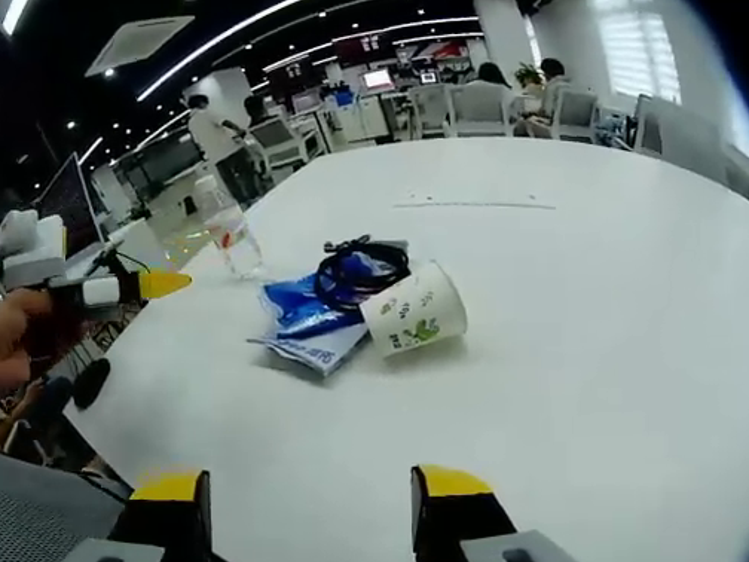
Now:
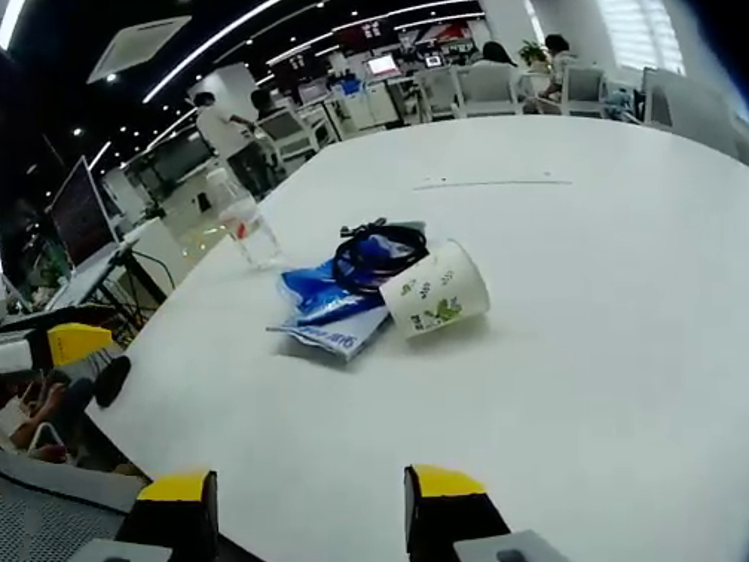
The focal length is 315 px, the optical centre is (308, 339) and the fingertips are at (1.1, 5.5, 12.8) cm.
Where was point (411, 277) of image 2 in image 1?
[392, 296]
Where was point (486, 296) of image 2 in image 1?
[464, 319]
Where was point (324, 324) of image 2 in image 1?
[304, 339]
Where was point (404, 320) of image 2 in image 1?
[383, 338]
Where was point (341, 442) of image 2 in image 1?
[318, 455]
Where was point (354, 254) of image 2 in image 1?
[336, 271]
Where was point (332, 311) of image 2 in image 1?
[312, 326]
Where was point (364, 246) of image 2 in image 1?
[347, 262]
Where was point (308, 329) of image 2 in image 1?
[287, 342]
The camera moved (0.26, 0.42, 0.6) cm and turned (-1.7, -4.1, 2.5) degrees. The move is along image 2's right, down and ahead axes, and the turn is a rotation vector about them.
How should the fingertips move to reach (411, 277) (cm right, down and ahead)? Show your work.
Same point in image 1: (392, 296)
Lens distortion: small
Corrected for the turn = (392, 296) rotated by (1.7, 4.1, -2.5) degrees = (415, 281)
Disparity in x = 415 − 411 = 4 px, too small to triangulate
Depth by eye ≈ 24.2 cm
Right of the camera ≈ 8.3 cm
Down from the camera ≈ -5.1 cm
From the fingertips = (right, down, depth) − fingertips = (8.3, -5.1, 24.2) − (1.1, 5.5, 12.8) = (7.2, -10.6, 11.4) cm
Would closing now pinch that exact spot? no
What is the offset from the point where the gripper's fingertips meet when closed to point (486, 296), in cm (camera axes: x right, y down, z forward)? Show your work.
Same point in image 1: (464, 319)
Lens distortion: too large to triangulate
Depth by eye ≈ 21.9 cm
Right of the camera ≈ 14.1 cm
Down from the camera ≈ -3.4 cm
From the fingertips = (right, down, depth) − fingertips = (14.1, -3.4, 21.9) − (1.1, 5.5, 12.8) = (13.0, -8.9, 9.1) cm
Would closing now pinch that exact spot? no
